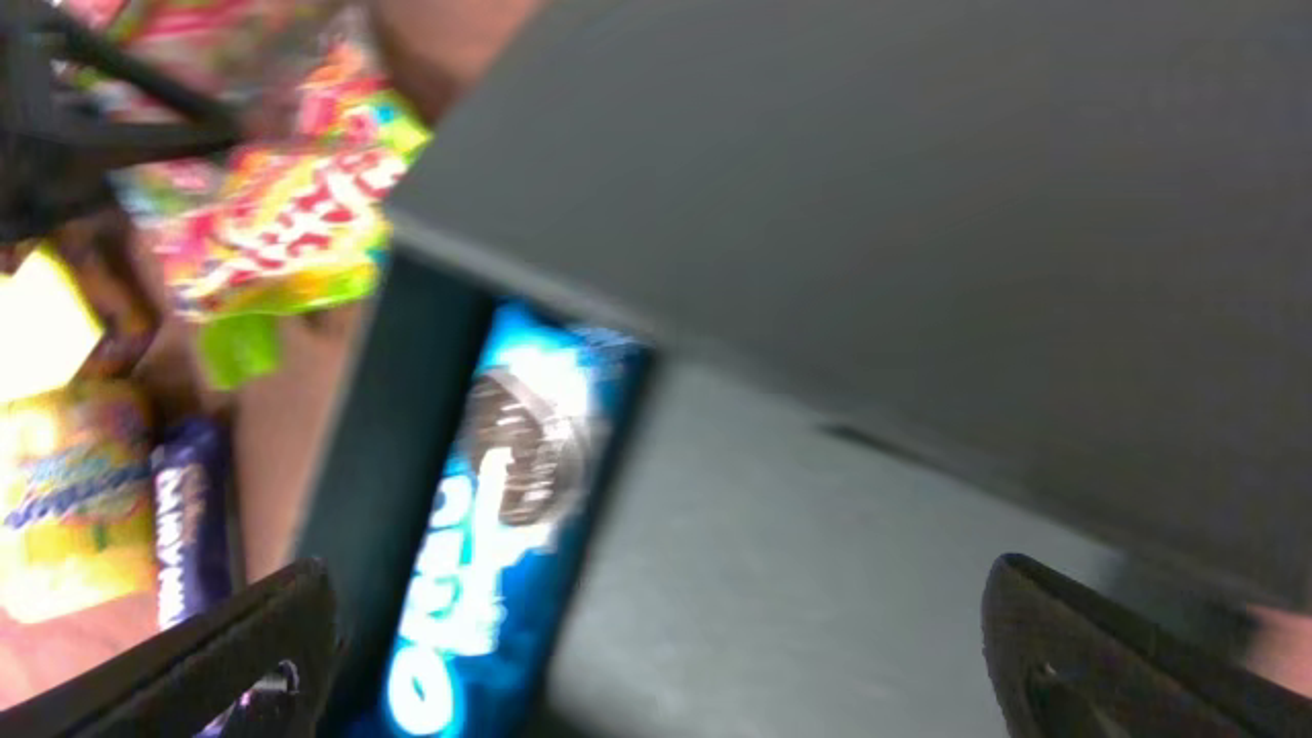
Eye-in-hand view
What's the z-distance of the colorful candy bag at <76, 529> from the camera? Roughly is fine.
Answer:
0.27 m.
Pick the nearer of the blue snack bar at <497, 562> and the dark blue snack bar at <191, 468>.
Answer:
The blue snack bar.
